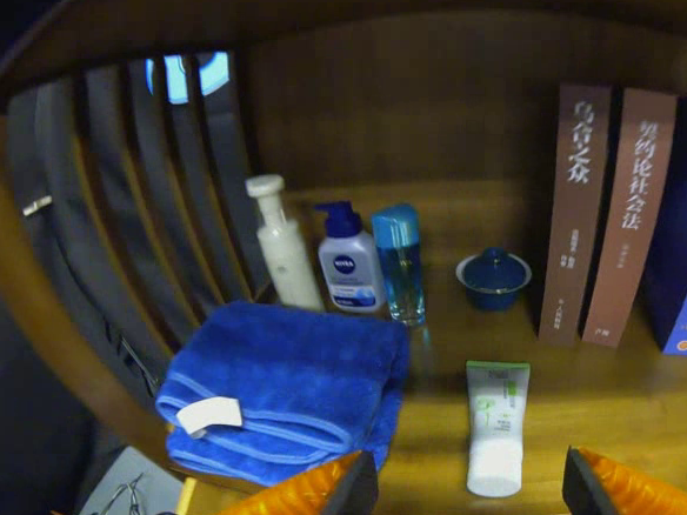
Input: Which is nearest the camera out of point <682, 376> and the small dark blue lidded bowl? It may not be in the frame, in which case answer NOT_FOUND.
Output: That would be point <682, 376>.
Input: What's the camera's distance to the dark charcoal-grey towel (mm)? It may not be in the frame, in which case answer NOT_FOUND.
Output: NOT_FOUND
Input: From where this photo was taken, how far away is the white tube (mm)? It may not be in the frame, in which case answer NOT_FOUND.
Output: Looks like 243 mm.
